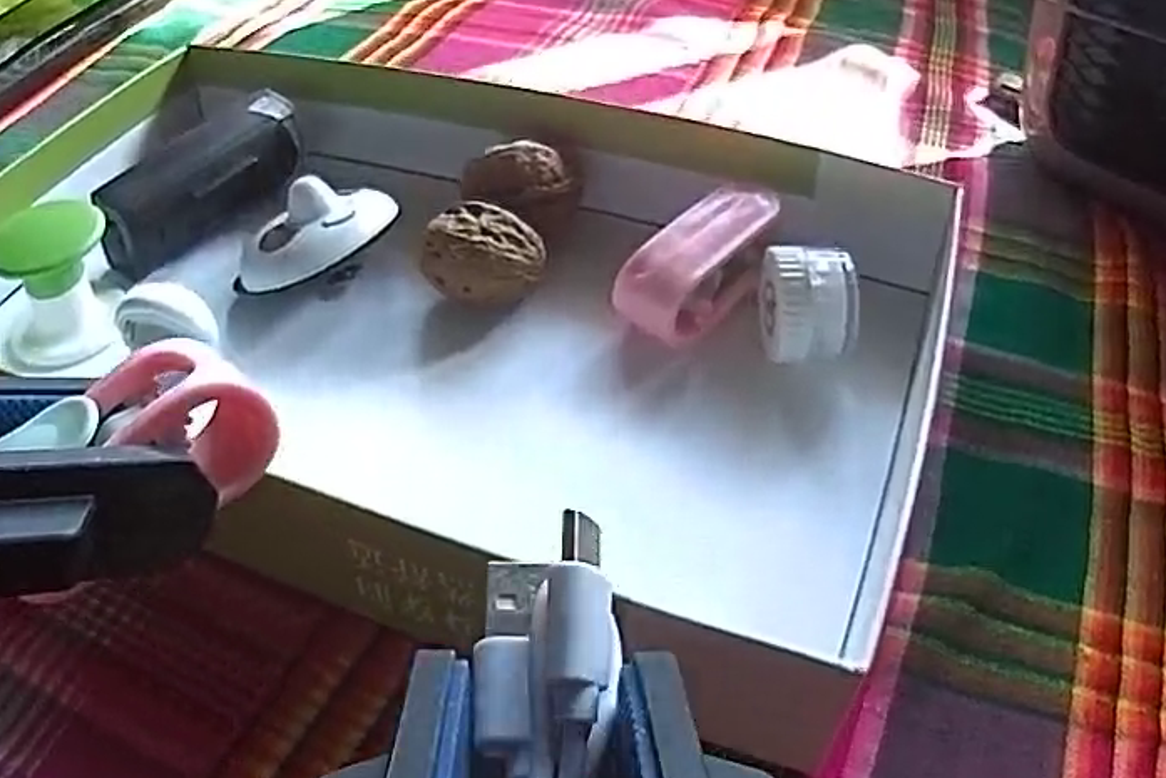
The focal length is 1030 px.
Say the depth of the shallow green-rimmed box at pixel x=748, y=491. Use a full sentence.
The shallow green-rimmed box at pixel x=748, y=491 appears at a camera distance of 21 centimeters.
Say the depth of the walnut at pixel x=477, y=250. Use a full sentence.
The walnut at pixel x=477, y=250 appears at a camera distance of 24 centimeters.
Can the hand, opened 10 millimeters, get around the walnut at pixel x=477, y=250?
No.
